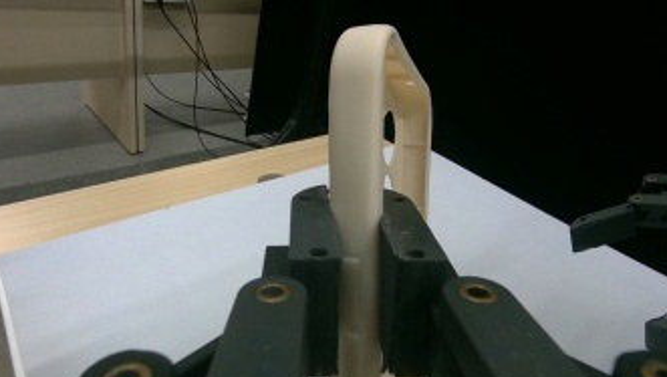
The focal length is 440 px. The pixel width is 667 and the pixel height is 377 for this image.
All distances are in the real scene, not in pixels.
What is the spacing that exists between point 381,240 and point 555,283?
414 mm

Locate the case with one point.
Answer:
[379, 103]

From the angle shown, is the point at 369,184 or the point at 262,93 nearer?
the point at 369,184

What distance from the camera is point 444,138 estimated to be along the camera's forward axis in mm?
1269

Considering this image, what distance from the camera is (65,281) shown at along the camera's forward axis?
0.318 metres

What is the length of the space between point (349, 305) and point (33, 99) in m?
2.382

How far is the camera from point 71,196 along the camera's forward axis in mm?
437

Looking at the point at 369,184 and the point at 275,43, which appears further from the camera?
the point at 275,43

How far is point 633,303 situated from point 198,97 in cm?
194.9

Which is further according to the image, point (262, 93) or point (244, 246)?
point (262, 93)

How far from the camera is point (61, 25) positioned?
1349 millimetres

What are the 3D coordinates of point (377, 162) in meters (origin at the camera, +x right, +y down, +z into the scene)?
(0.009, -0.005, 0.091)

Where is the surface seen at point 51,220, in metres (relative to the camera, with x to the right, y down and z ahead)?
(-0.268, 0.031, 0.401)

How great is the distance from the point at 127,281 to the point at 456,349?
32.5 cm

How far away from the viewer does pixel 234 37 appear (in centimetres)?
173.2

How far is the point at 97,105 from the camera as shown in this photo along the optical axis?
1.878 m

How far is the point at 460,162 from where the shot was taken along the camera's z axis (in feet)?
4.114

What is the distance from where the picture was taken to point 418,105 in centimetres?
15.3
